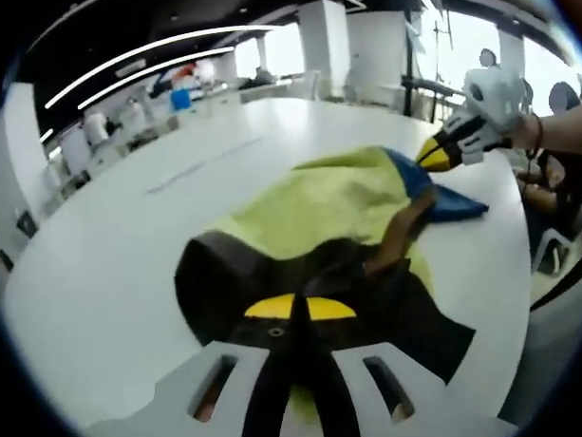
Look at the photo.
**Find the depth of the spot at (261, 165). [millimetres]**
about 336mm

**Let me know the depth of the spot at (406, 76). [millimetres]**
about 603mm

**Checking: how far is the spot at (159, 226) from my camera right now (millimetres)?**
about 244mm

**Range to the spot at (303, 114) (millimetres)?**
about 603mm

